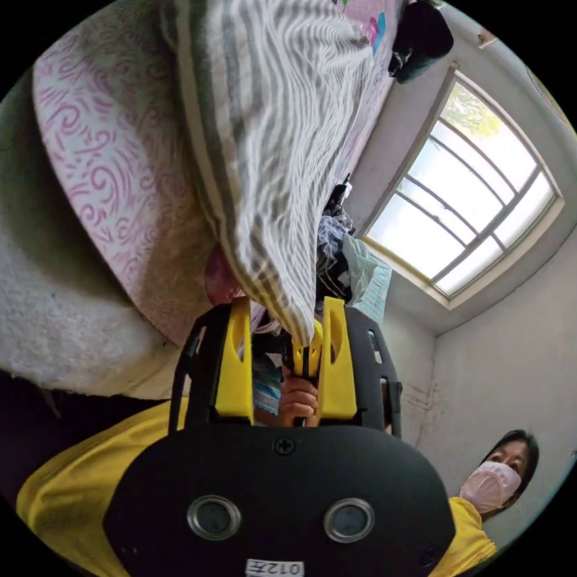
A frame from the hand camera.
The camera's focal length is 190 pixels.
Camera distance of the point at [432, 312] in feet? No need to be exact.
8
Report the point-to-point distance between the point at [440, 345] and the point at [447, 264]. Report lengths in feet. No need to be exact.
5
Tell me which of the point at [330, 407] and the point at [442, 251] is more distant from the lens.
point at [442, 251]
